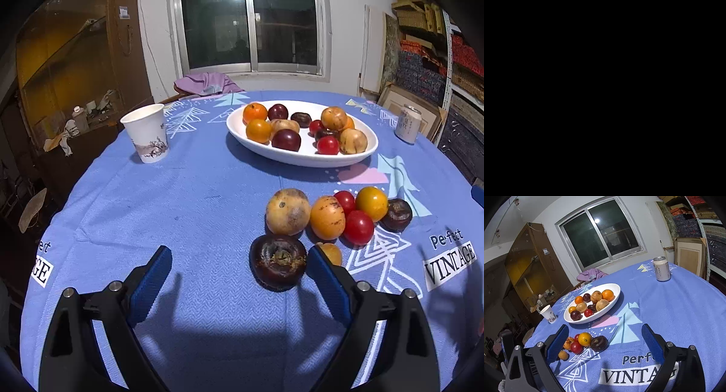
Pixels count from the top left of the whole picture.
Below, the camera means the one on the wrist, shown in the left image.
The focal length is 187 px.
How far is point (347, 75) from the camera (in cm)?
105.9
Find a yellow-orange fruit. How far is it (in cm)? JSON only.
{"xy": [371, 203], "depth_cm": 14.6}
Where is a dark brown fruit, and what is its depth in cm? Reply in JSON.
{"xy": [396, 214], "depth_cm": 14.3}
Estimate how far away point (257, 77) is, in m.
1.169
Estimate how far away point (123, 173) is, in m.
0.259
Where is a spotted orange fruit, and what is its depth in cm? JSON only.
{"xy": [327, 217], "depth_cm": 13.9}
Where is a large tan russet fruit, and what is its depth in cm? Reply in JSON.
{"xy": [288, 211], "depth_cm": 14.8}
